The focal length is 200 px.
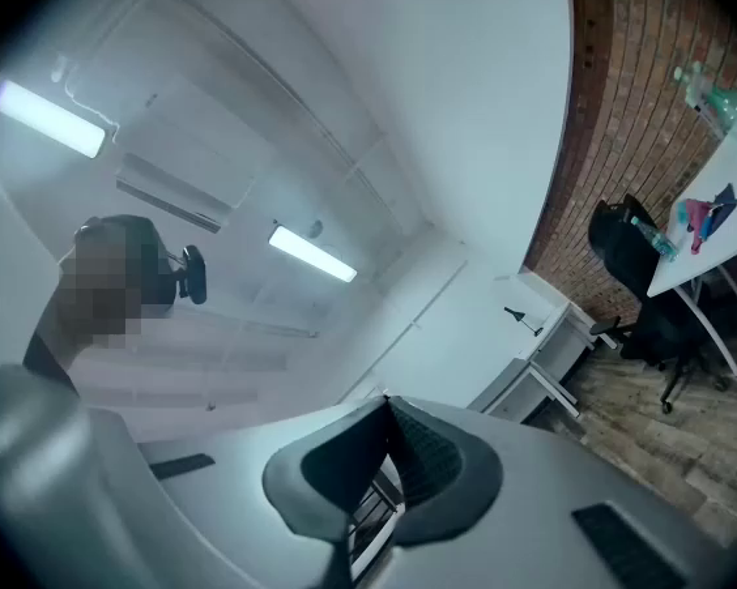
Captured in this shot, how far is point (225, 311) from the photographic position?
2.062m

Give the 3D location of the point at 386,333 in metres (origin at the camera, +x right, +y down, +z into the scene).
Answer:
(0.246, 0.557, 2.745)

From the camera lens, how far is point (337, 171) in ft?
5.661

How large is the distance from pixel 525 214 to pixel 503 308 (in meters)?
1.292

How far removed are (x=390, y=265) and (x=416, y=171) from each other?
1432 mm

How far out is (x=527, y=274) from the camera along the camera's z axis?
6.225 ft

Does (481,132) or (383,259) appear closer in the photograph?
(481,132)

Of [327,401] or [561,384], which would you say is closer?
[561,384]

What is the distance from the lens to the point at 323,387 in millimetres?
3041

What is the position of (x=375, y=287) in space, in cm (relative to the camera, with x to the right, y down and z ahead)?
(10.9, -10.0, 301.5)

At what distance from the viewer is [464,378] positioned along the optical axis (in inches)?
83.19

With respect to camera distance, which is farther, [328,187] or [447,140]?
[328,187]

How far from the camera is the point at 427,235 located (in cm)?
278.6

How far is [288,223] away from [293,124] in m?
0.884

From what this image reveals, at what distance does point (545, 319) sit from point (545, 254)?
0.870 m

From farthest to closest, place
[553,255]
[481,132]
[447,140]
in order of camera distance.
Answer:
[553,255] > [447,140] > [481,132]

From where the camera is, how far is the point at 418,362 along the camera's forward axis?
8.056 ft

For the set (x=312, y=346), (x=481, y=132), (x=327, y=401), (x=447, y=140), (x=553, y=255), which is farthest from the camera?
(x=312, y=346)

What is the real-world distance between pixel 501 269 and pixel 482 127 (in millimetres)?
1784

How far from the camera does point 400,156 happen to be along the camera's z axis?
70.66 inches

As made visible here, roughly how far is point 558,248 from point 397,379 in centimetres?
237.8

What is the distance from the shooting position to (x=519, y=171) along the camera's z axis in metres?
0.925

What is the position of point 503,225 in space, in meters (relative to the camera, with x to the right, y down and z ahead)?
(1.221, -0.645, 1.501)
